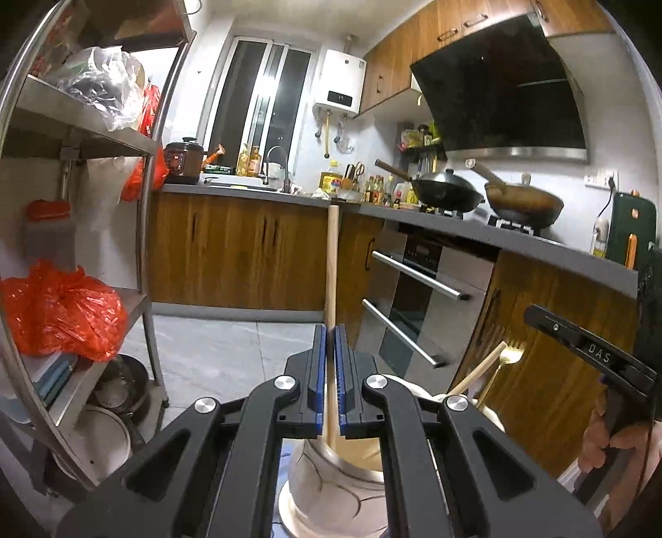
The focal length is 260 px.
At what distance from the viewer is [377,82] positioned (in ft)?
4.676

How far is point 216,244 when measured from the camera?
1.310 m

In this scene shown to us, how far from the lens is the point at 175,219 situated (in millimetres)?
1195

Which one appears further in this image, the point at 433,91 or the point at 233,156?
the point at 233,156

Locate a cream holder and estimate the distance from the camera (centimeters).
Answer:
(331, 464), 9.0 centimeters

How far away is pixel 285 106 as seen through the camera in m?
1.789

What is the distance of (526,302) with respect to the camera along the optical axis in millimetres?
426

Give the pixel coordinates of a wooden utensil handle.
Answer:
(332, 265)

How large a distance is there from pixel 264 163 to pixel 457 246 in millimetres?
1599

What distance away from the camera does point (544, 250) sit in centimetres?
36.9

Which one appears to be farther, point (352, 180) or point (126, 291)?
point (352, 180)

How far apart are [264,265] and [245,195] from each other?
41.1cm

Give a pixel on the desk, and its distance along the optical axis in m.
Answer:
(538,244), 0.382 m

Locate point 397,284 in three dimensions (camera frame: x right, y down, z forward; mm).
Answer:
(257, 48, 920)

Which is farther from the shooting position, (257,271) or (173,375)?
(257,271)

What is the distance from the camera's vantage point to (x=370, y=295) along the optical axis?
3.628 ft

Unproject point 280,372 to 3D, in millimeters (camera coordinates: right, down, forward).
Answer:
(-223, 474, 1117)

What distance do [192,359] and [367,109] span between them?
1.929m

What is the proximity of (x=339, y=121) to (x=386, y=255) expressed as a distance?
1.387m

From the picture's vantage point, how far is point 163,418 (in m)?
0.660
